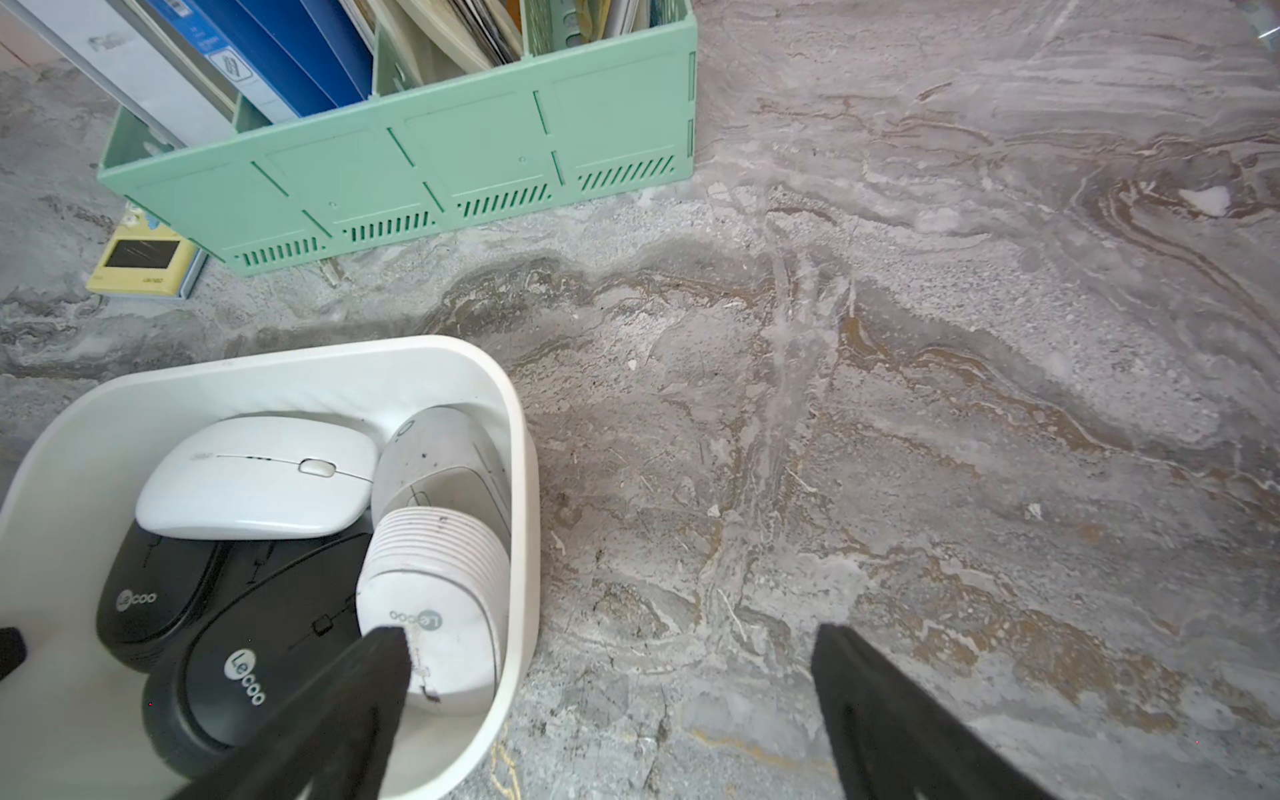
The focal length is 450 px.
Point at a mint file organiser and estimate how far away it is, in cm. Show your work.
Pixel: (557, 129)
Edge pixels: (124, 195), (695, 69)
Apparent size = √((695 − 124)² + (195 − 69)²) = 585 px
Actual size ≈ 32.7 cm
Distance = focal length × actual size / apparent size = 450 × 32.7 / 585 = 25.2 cm
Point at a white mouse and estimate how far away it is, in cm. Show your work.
Pixel: (260, 476)
Edge pixels: (256, 417), (256, 539)
Apparent size = 539 − 417 = 122 px
Actual size ≈ 6.1 cm
Distance = focal length × actual size / apparent size = 450 × 6.1 / 122 = 22.5 cm
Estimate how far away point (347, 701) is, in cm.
7.4
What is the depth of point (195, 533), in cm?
22.0
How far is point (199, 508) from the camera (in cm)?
21.7
